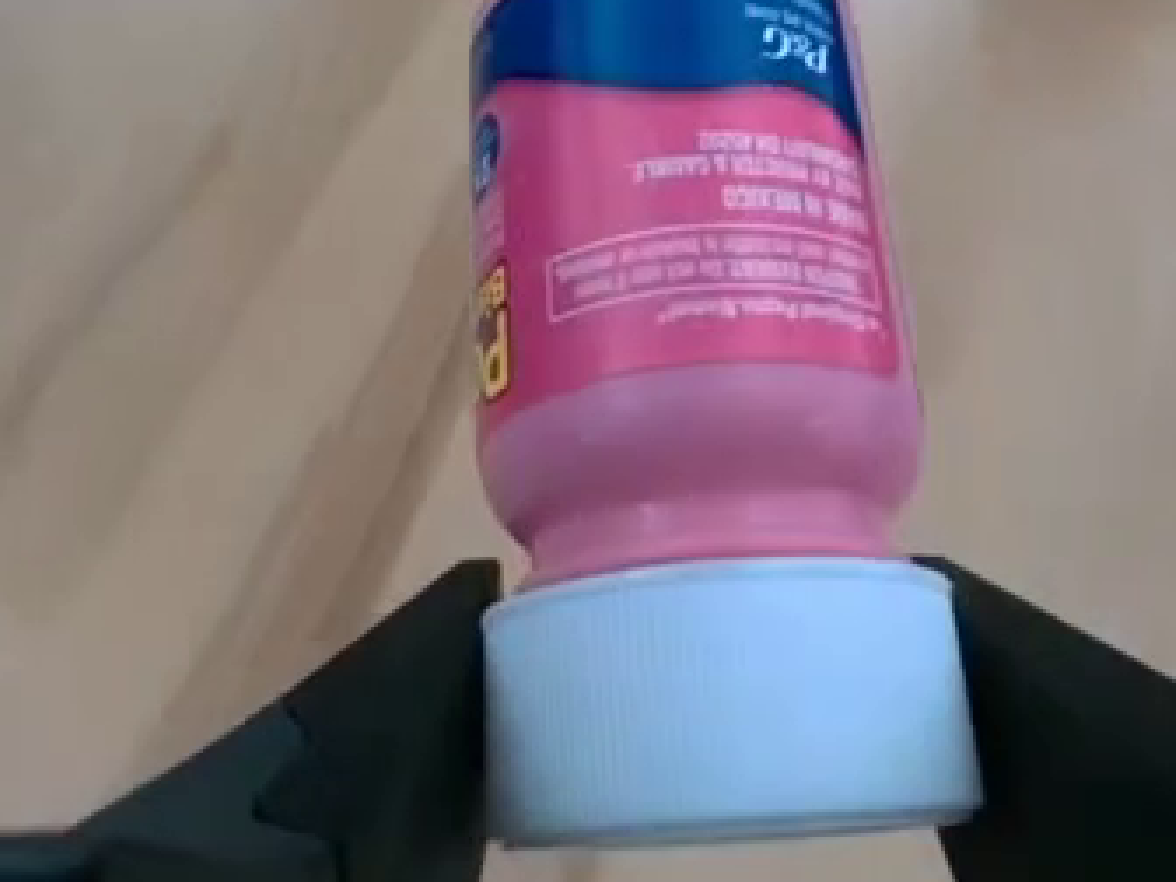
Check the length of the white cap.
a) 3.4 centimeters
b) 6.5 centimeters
a
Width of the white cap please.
1.8 centimeters.
